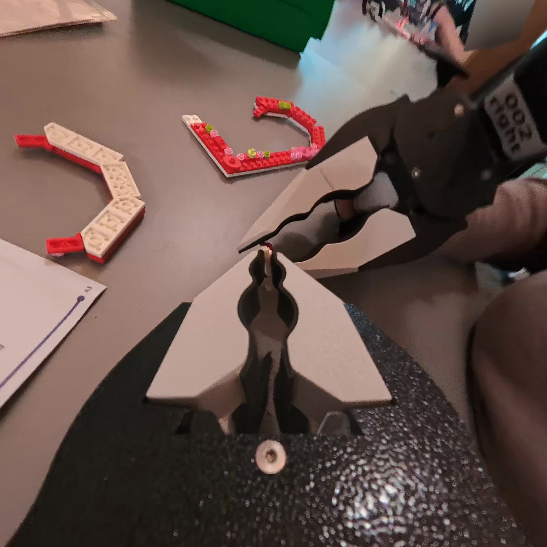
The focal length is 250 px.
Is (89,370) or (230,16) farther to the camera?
(230,16)

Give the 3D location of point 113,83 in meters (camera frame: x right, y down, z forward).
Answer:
(-0.146, -0.172, 0.231)

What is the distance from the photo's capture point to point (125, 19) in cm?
29.2

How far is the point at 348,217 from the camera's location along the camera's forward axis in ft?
0.709

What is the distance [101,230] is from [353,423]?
0.523ft

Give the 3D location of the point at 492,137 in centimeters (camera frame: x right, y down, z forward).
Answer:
(12.5, -7.8, 15.1)

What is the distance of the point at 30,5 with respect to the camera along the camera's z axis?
0.766 ft

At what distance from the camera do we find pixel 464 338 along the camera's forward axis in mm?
244

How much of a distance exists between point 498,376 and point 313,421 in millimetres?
195

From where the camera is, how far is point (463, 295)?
0.279 meters

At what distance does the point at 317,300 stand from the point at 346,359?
28 mm

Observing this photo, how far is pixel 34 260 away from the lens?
135 mm

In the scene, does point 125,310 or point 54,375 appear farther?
point 125,310

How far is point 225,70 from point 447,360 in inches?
15.93

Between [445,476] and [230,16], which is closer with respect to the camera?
[445,476]

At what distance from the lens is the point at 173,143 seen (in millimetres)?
222

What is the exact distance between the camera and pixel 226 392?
0.066 m

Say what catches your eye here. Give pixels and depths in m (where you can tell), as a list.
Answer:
- upturned white-and-red curved segment (121, 180): 0.171 m
- white plate (268, 253)
- open instruction booklet (14, 338): 0.114 m
- green box (243, 3): 0.376 m
